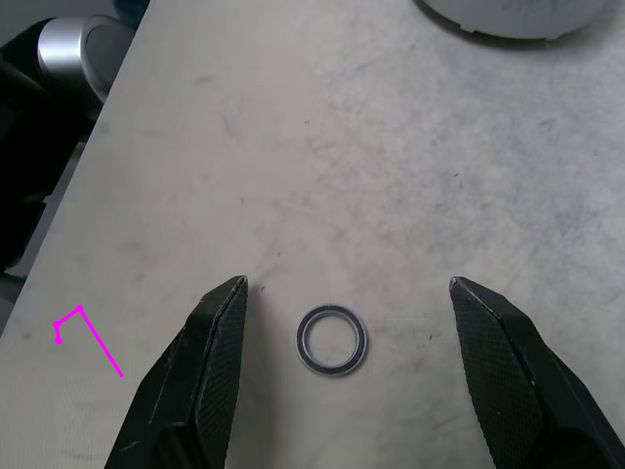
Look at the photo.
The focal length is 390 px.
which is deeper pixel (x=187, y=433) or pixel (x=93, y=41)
pixel (x=93, y=41)
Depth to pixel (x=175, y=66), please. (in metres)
0.150 metres
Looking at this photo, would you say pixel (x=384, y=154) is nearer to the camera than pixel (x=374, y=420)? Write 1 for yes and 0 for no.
0
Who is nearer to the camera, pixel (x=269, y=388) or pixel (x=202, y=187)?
pixel (x=269, y=388)
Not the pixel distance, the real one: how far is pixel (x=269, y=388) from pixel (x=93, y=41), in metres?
0.310 metres
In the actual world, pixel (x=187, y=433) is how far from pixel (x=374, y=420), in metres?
0.053 metres
